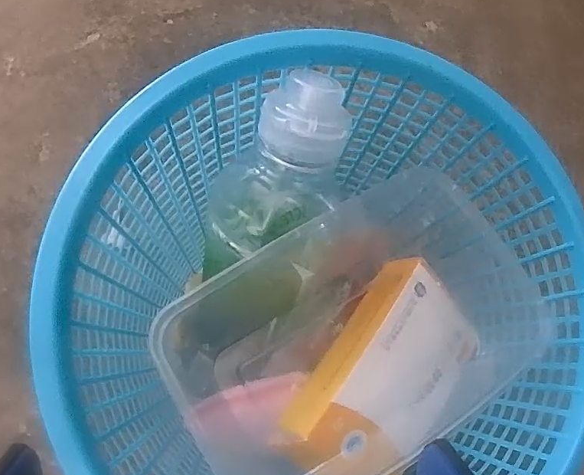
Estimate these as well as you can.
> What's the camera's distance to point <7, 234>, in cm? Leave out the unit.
33.2
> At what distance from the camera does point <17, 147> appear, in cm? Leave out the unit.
35.1
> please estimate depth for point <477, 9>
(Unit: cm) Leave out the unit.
47.4
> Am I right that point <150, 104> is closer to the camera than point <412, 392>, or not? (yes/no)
Yes.
